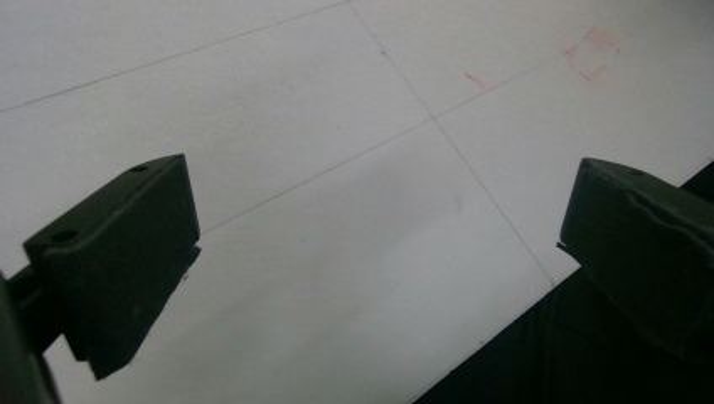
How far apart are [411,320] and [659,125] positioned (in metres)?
0.212

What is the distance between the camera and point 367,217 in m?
0.174

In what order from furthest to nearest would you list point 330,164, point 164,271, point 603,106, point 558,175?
point 603,106, point 558,175, point 330,164, point 164,271

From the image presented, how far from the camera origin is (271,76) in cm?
19.1

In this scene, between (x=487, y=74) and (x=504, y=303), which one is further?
(x=487, y=74)

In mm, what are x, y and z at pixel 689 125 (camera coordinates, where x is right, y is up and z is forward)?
(220, 50, 238)

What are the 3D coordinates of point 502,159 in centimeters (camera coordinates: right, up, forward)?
(8.1, 2.3, 20.1)

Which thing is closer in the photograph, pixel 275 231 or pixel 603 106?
pixel 275 231

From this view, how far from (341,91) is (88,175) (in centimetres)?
12.4

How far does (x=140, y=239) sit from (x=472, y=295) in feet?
0.475

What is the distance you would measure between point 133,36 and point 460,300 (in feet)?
0.682

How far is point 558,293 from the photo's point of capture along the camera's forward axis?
0.585 feet

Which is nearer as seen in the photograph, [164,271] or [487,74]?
[164,271]

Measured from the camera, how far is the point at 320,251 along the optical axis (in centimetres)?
16.3

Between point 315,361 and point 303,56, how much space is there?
154 mm

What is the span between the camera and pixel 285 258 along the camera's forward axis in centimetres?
15.9

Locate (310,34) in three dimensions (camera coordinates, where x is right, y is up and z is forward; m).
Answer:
(-0.025, 0.095, 0.206)

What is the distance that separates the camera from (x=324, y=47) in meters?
0.204

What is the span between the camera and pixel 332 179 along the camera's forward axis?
0.582 ft

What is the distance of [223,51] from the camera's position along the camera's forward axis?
0.627 ft

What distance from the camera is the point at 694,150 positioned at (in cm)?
23.1

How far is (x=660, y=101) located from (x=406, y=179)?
19.4 centimetres

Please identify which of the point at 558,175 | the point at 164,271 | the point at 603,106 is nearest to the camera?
the point at 164,271
